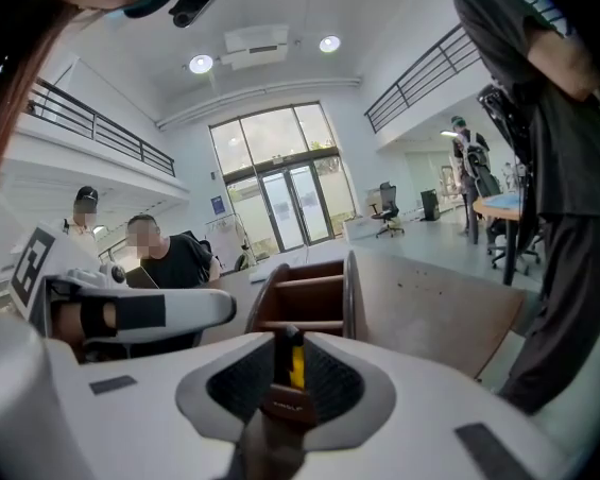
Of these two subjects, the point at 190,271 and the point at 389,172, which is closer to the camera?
the point at 190,271

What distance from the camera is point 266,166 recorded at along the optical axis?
3.263m

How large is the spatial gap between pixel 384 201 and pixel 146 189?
416.0 centimetres

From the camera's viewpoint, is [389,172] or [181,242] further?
[389,172]

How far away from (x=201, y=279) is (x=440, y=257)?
2324mm

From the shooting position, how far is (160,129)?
249.7cm

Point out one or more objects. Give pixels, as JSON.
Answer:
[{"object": "utility knife", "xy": [293, 370]}]

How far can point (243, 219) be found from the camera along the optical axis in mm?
3343

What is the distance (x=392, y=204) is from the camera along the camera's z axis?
2674mm

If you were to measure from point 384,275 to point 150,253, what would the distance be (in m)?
1.103

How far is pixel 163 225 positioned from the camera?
2997 mm

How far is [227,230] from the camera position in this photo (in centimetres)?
318.5

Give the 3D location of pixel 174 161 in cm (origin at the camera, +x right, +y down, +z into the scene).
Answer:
(-274.4, -180.2, 284.7)

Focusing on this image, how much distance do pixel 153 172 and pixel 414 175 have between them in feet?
17.688

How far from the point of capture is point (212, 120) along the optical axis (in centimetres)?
285.2

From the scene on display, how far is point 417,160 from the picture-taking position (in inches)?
127.91

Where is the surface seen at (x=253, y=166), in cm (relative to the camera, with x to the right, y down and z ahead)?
(-97.6, -159.0, 322.2)

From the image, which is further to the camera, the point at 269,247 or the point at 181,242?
the point at 269,247
